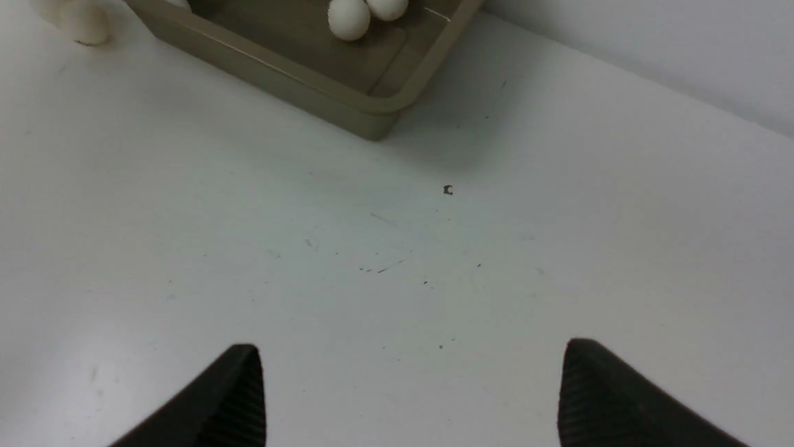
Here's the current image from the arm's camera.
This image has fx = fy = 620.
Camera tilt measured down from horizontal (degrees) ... 63
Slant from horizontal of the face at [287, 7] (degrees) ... 1
